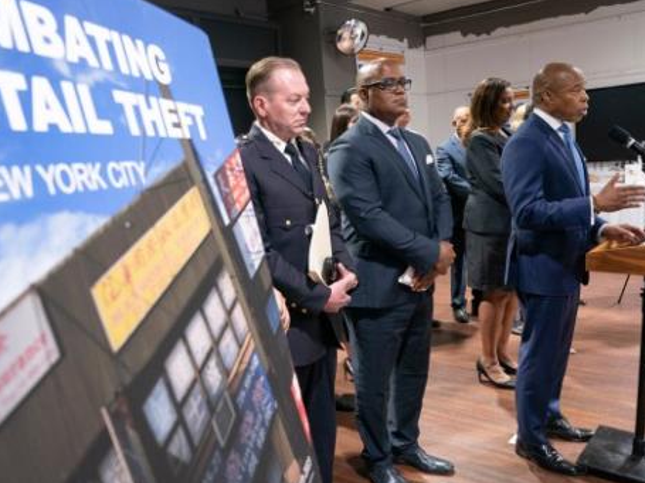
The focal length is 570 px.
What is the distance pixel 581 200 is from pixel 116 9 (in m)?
1.68

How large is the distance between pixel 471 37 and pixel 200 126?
7188 mm

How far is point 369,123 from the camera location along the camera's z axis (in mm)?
1984

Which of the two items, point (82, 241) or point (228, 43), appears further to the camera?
point (228, 43)

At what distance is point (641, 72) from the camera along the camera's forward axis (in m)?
6.31

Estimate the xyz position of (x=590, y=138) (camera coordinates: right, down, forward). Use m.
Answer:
(2.99, -1.16, 6.64)

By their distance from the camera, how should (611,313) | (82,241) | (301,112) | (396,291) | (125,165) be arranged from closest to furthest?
1. (82,241)
2. (125,165)
3. (301,112)
4. (396,291)
5. (611,313)

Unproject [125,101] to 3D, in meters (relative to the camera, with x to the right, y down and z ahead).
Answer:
(-0.23, -0.17, 0.66)

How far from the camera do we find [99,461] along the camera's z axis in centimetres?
48

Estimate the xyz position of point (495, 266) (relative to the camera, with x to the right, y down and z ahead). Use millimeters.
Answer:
(884, 132, 2997)

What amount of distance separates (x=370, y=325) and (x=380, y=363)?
0.45ft

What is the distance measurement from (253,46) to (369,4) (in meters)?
1.58

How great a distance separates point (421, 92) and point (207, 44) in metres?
7.07

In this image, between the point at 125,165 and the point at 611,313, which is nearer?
the point at 125,165

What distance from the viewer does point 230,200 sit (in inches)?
35.5

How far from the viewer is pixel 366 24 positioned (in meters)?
6.67

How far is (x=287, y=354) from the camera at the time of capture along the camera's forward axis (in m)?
1.00

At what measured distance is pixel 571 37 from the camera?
21.8 ft

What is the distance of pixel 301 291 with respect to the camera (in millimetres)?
1533

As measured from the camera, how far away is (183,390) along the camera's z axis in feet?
2.06

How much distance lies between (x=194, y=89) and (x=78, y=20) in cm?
28

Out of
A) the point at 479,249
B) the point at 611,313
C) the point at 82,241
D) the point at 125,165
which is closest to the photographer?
the point at 82,241
